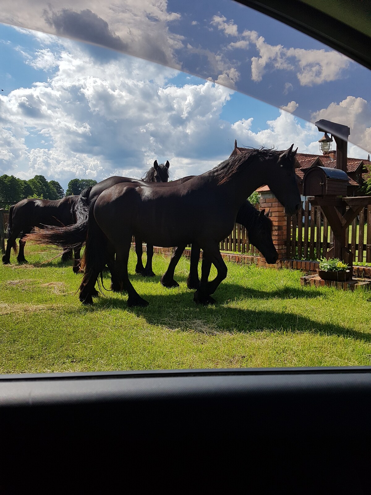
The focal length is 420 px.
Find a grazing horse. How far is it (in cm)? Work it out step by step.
Location: (182, 217)
Opposite edges: (85, 259), (293, 168)
Apparent size = sqrt((293 - 85)^2 + (259 - 168)^2) = 227 px
Physical size ≈ 260.9 cm
Depth = focal length * physical size / apparent size = 420 * 260.9 / 227 = 482.7 cm
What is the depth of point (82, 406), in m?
2.56
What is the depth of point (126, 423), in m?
2.57
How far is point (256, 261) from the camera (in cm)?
556.0
